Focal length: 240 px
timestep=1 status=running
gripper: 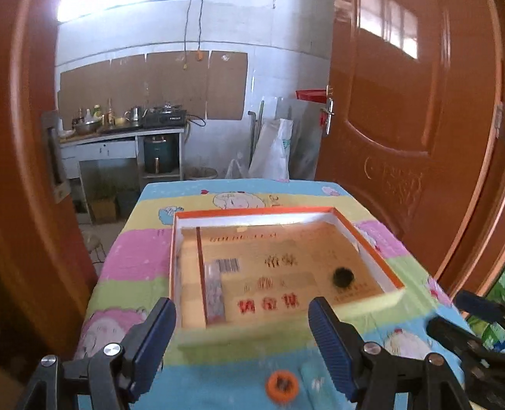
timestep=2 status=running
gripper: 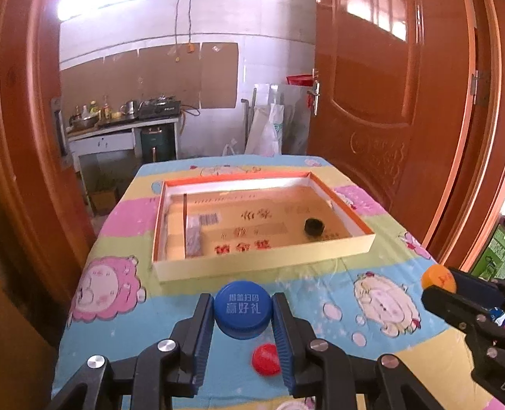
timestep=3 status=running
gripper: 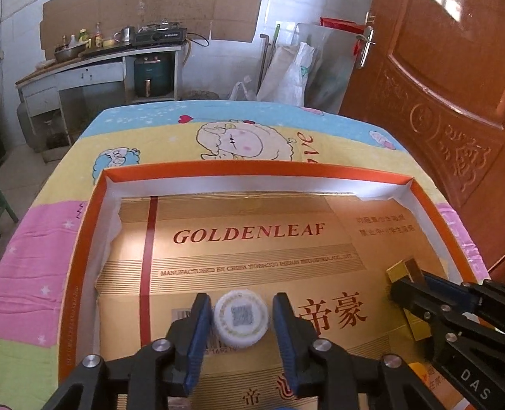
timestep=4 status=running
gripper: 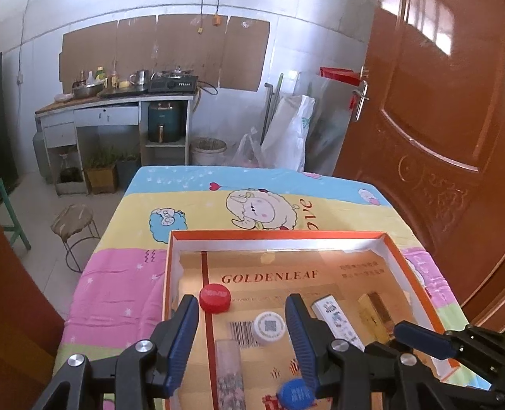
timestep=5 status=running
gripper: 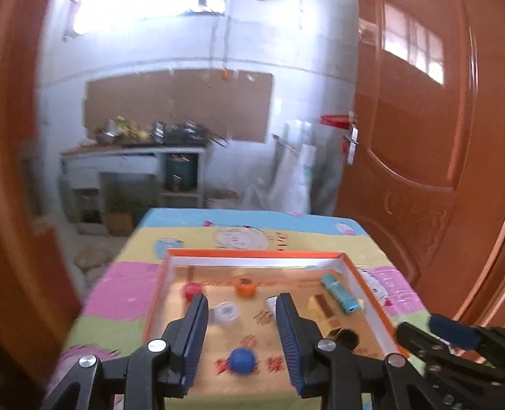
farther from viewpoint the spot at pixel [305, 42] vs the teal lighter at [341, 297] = the spot at pixel [305, 42]
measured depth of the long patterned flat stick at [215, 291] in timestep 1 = 9.8 in
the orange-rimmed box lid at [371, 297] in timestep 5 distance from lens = 11.7 in
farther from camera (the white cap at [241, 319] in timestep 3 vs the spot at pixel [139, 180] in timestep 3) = the spot at pixel [139, 180] in timestep 3
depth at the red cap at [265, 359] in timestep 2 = 6.7 in
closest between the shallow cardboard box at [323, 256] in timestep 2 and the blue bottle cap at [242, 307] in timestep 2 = the blue bottle cap
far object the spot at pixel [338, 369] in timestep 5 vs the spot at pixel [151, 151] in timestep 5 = the spot at pixel [151, 151] in timestep 5
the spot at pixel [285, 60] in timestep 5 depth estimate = 72.9 in
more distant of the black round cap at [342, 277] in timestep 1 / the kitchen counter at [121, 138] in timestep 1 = the kitchen counter
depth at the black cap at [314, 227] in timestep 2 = 13.6 in
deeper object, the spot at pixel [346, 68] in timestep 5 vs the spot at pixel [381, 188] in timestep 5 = the spot at pixel [346, 68] in timestep 5
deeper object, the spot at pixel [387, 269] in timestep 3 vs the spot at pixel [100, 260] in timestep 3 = the spot at pixel [387, 269] in timestep 3
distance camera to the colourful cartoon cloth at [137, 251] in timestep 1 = 12.9 in
